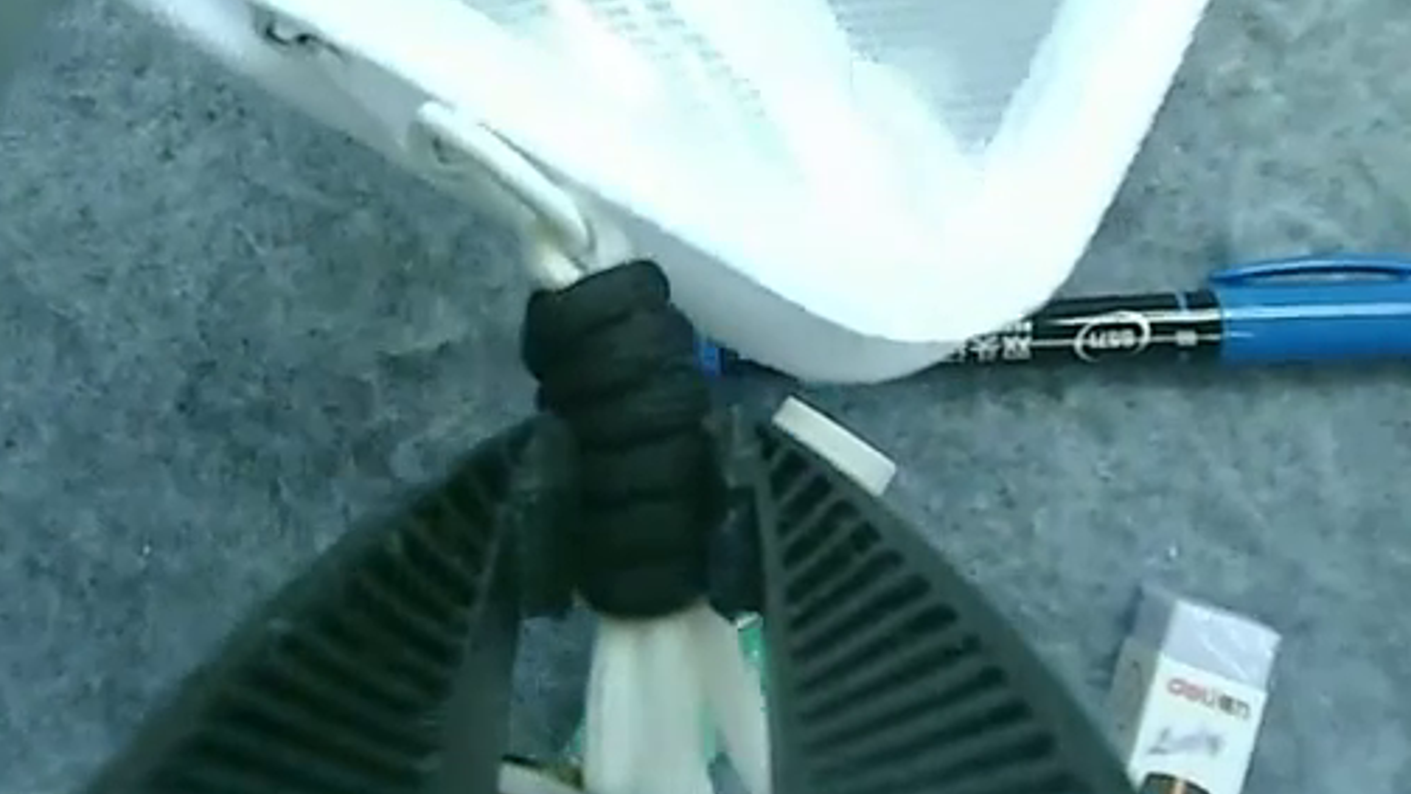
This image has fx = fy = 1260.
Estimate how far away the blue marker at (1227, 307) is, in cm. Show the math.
Real span ≈ 1.4 cm
Endpoints: (1226, 270), (1229, 362)
Span in the image = √((1229 − 1226)² + (362 − 270)²) = 92 px
Distance = focal length × real span / span in the image = 1260 × 1.4 / 92 = 19.2 cm
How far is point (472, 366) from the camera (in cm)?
21.0
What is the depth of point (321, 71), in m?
0.138
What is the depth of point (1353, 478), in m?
0.194
